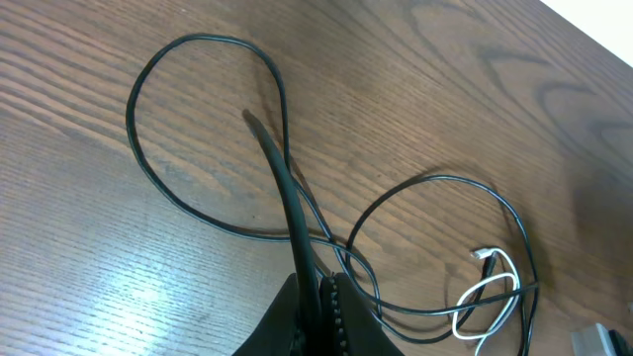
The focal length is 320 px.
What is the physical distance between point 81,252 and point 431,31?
392 millimetres

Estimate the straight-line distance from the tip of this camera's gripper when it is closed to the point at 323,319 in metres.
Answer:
0.017

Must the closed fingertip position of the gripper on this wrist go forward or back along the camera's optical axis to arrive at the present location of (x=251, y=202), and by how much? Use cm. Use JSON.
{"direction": "forward", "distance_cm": 19.8}

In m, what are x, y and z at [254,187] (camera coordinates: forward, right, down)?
(0.293, -0.059, 0.008)

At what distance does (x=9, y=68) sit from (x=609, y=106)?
0.650 m

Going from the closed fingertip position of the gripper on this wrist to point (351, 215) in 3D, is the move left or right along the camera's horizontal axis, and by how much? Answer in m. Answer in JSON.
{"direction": "right", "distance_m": 0.033}

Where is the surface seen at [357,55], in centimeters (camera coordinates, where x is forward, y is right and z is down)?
(32.1, 3.8, -12.2)

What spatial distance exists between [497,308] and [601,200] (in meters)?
0.212

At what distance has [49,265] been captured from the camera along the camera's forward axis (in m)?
0.249

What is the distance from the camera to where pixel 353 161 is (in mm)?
321

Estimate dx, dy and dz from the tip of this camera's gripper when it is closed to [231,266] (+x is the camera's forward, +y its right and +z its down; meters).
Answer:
(0.193, -0.077, 0.046)

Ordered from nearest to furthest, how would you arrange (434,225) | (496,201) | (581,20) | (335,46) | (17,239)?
(17,239), (335,46), (434,225), (496,201), (581,20)

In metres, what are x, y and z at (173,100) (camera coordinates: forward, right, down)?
(0.273, -0.124, -0.067)

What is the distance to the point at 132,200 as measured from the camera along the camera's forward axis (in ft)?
0.869

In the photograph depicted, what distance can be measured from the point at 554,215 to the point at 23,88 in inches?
21.89

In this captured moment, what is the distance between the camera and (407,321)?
0.341 metres

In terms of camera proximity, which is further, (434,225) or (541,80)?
(541,80)

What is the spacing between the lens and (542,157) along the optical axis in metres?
0.392

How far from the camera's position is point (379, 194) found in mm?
329

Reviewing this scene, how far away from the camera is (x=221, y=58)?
0.284 meters

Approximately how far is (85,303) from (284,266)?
163 millimetres

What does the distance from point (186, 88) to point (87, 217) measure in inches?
5.19

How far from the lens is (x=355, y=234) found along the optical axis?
320 millimetres

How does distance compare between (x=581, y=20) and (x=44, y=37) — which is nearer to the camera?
(x=44, y=37)

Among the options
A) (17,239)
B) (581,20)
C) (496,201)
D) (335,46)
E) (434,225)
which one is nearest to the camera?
(17,239)

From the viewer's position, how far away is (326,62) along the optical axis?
0.312 meters

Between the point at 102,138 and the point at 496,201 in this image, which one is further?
the point at 496,201
